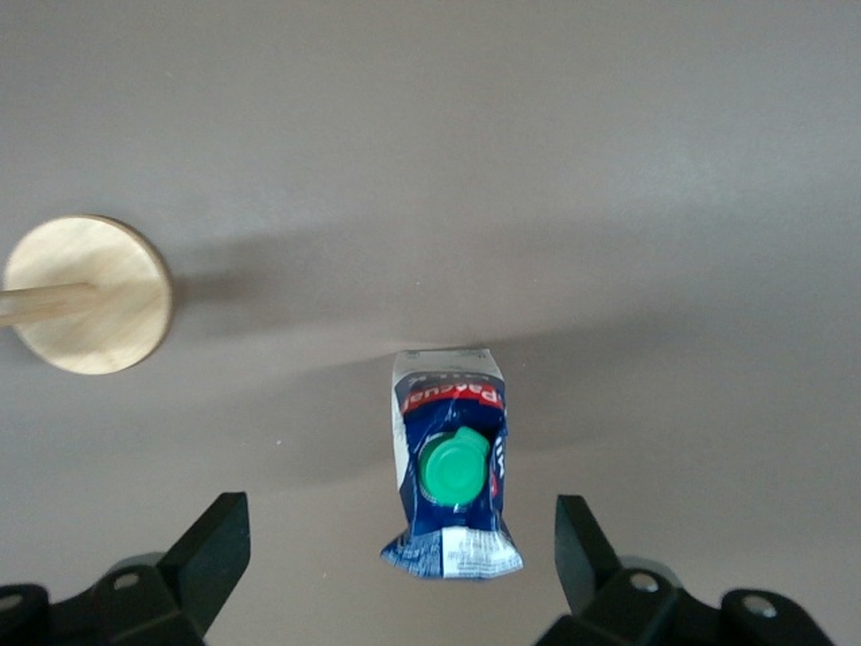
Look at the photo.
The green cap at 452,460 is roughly 3.0 centimetres across.
